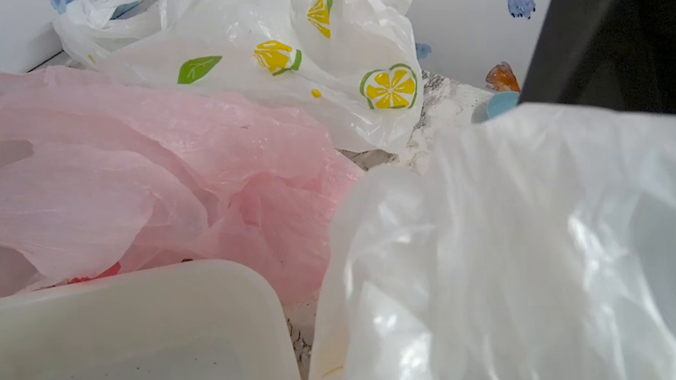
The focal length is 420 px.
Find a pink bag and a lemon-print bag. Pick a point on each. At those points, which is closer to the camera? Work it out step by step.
Pink bag: pixel (114, 176), depth ≈ 23.6 cm
Lemon-print bag: pixel (316, 50), depth ≈ 47.7 cm
Comparison: 23.6 < 47.7
Closer to the camera: pink bag
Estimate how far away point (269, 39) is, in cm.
44.4
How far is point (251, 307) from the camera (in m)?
0.28
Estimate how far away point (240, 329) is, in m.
0.30
